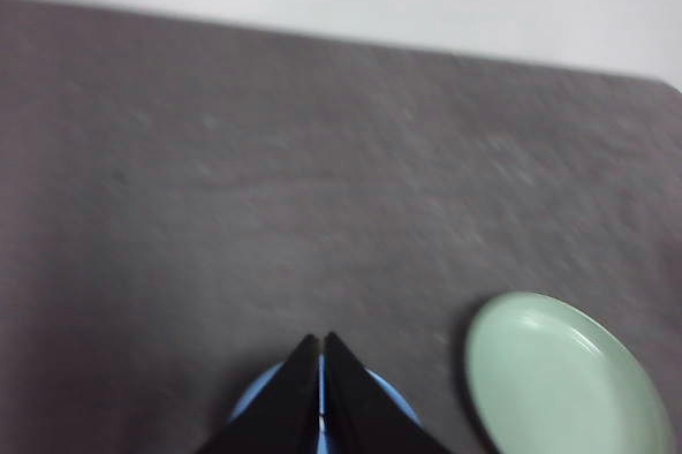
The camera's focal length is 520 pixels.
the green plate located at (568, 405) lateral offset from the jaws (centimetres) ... 22 to the right
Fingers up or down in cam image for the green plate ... down
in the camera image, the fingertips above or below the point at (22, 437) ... above
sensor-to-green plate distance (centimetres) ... 48
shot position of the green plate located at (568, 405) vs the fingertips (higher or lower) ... lower
